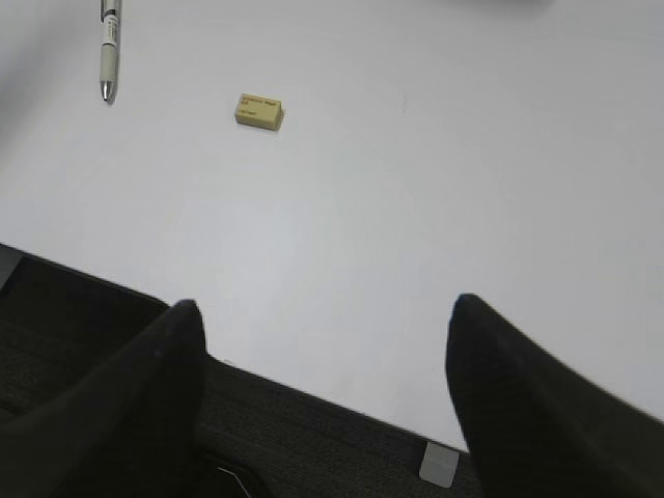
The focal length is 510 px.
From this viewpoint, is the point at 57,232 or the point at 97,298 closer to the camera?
the point at 57,232

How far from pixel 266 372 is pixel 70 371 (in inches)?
31.41

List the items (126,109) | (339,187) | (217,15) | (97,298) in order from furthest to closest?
(97,298), (217,15), (126,109), (339,187)

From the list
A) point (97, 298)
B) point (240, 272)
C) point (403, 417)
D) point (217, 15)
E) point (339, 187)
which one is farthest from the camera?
point (97, 298)

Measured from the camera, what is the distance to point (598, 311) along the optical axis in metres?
0.325

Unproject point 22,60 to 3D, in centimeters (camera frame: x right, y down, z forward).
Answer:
(-25.4, -13.8, 41.8)

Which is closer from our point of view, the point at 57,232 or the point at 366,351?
the point at 366,351

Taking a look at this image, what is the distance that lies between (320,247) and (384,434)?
68.3 centimetres

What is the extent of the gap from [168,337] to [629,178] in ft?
1.204

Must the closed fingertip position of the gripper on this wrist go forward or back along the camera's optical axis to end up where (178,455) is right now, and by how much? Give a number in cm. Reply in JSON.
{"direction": "back", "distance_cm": 1.9}

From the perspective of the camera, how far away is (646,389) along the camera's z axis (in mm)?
304

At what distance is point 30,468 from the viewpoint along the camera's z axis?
61 mm

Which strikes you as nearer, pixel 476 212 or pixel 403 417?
pixel 403 417

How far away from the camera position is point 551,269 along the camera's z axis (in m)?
0.337

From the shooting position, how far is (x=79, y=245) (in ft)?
1.136

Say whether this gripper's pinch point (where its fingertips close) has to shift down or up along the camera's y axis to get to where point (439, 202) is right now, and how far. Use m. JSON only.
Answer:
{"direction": "up", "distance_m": 0.045}

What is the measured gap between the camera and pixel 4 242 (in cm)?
34.8

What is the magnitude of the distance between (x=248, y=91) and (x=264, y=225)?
0.119 metres

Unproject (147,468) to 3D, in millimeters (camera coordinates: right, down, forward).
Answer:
(-31, 40, 87)

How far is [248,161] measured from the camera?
1.230 feet

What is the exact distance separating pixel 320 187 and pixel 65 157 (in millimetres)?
188

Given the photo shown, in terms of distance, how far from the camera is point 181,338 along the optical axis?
4.00 inches

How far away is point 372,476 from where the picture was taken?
892 mm

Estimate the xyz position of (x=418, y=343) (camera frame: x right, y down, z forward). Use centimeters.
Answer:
(5.2, 7.1, 31.6)

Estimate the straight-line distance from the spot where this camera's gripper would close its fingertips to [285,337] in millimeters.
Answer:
204

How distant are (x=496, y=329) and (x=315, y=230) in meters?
0.255

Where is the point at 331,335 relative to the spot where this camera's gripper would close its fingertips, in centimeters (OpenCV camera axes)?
(0.0, 4.1, 19.8)
